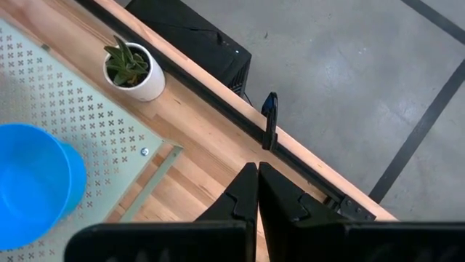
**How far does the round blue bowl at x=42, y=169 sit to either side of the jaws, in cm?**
Left: 23.6 cm

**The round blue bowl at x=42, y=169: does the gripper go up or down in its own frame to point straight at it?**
Down

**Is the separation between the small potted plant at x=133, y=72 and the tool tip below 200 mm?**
No

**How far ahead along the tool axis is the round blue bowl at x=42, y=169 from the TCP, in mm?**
141 mm

